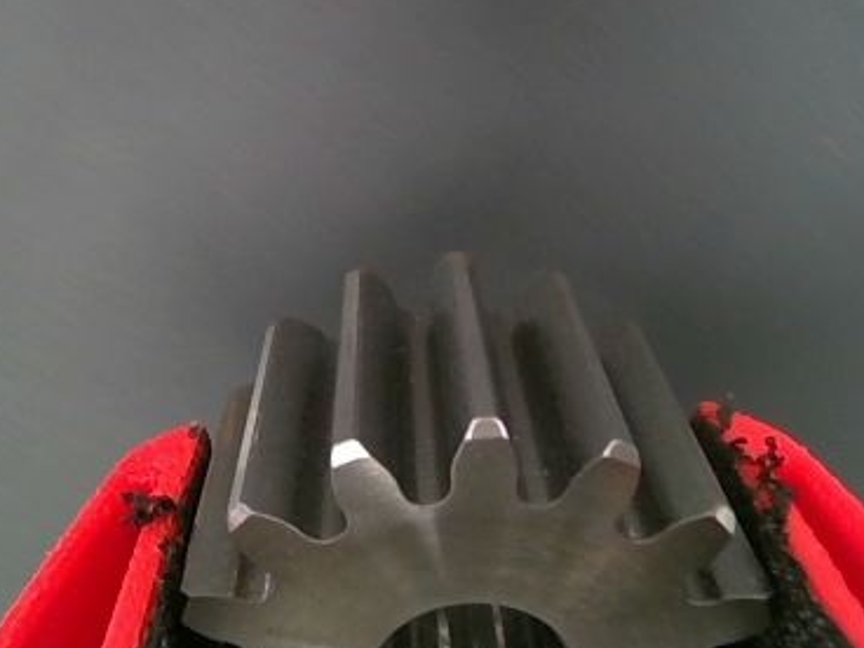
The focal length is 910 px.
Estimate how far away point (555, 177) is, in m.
0.163
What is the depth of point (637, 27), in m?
0.158
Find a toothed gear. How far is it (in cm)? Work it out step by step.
Location: (470, 559)
Opposite edges: (198, 516), (731, 516)
Apparent span = 731 − 198 = 533 px
Physical span ≈ 4.4 cm
Distance = focal length × physical span / apparent span = 910 × 4.4 / 533 = 7.5 cm
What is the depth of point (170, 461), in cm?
8.2
